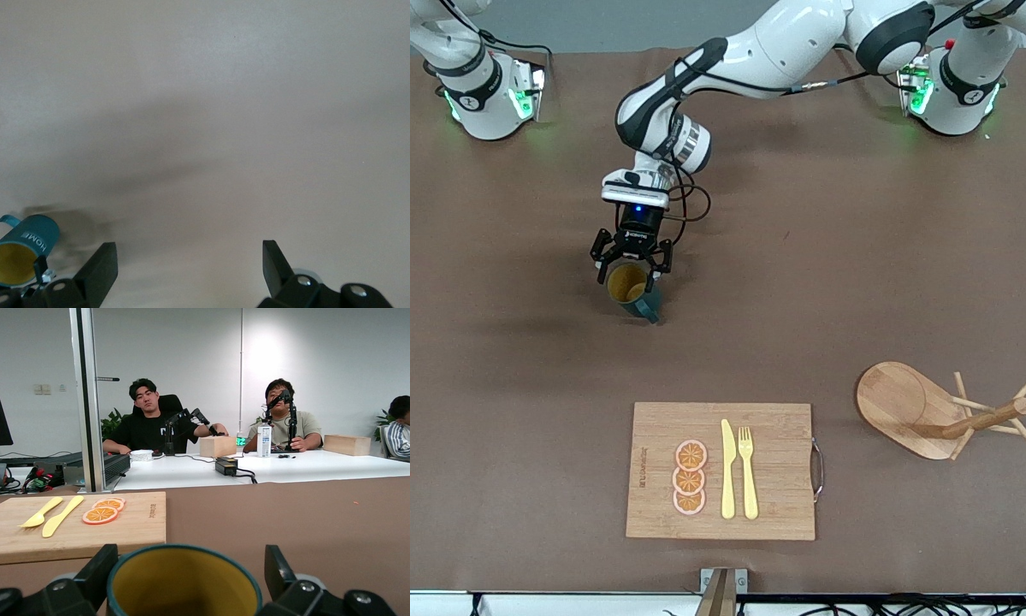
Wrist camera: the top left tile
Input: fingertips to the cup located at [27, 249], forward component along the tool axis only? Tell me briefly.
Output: Approx. 9.2 inches.
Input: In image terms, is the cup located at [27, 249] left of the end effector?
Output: Yep
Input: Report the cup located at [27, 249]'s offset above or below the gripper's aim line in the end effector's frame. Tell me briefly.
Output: Just 4.9 inches down.
